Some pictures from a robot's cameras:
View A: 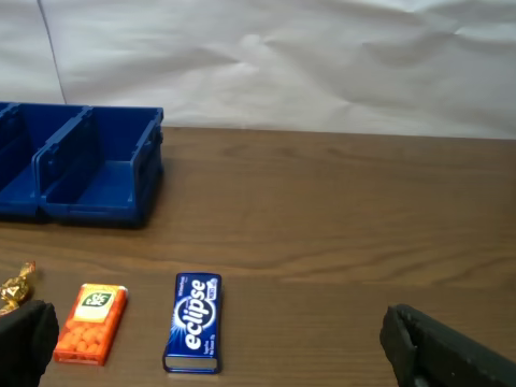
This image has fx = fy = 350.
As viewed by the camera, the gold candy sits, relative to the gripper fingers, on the left.
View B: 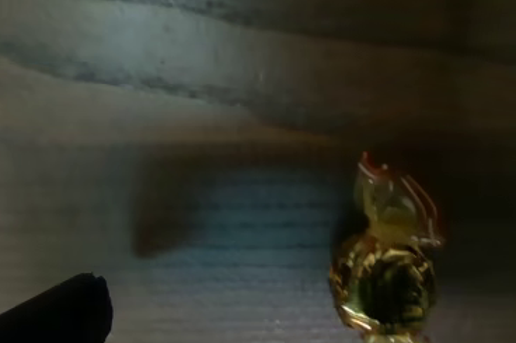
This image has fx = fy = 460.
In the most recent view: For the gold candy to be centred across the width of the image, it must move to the left.
